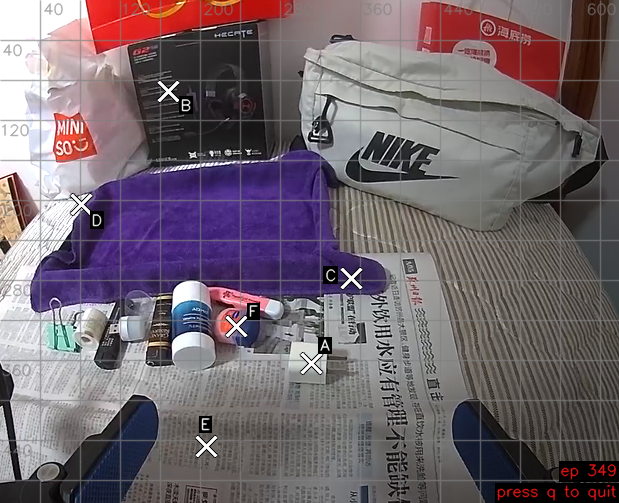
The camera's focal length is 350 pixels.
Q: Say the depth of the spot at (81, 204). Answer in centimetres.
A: 50.2cm
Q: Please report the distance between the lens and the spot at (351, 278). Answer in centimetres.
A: 32.1cm
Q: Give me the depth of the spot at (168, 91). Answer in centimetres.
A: 47.7cm
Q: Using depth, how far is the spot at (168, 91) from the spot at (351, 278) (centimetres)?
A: 41.6cm
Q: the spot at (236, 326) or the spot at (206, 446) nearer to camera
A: The spot at (206, 446)
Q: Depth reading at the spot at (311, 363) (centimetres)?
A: 24.6cm
